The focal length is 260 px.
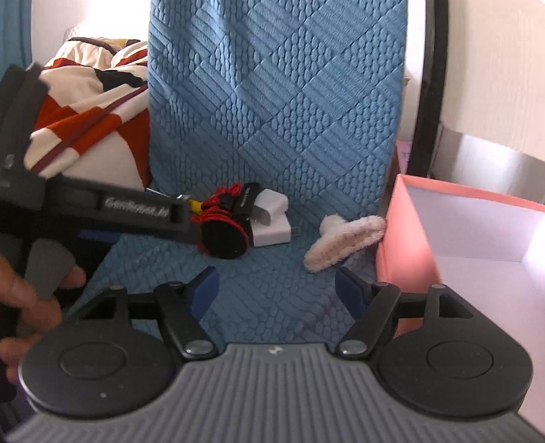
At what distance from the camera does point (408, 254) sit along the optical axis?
21.6 cm

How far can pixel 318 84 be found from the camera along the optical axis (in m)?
0.292

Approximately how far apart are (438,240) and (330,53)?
282mm

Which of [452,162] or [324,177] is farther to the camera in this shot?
[452,162]

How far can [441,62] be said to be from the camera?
223 millimetres

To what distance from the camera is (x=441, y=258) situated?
301 mm

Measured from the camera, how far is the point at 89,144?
0.290m

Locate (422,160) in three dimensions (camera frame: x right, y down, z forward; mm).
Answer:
(199, -80, 299)

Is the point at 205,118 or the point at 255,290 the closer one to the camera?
the point at 255,290

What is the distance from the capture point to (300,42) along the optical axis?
270 millimetres

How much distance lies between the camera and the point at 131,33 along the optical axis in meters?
1.090

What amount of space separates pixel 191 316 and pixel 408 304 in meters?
0.074

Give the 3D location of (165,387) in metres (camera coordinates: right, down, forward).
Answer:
(-0.022, 0.035, 0.043)

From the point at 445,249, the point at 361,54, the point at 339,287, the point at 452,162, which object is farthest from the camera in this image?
the point at 452,162

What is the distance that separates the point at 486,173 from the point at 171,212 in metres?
0.970

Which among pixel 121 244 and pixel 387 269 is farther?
pixel 121 244

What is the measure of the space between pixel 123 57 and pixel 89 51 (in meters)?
0.197

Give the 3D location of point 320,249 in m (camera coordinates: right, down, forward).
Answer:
(0.057, 0.034, 0.312)

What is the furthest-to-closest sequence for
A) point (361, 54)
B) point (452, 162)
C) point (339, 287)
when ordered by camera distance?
point (452, 162)
point (361, 54)
point (339, 287)

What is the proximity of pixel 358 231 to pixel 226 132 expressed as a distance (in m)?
0.228

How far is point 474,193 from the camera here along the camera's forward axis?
261 mm

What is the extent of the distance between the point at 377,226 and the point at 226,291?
19.5cm

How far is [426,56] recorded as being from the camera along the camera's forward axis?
238mm
